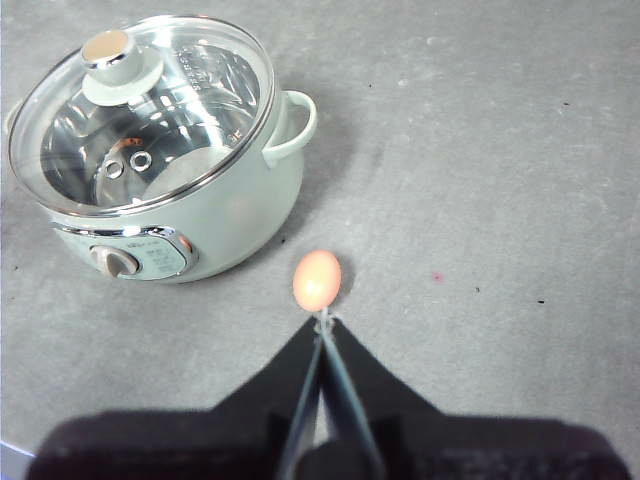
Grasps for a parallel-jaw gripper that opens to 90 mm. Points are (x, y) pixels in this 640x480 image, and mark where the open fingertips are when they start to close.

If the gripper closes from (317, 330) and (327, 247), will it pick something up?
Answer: Yes

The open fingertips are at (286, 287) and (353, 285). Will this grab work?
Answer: Yes

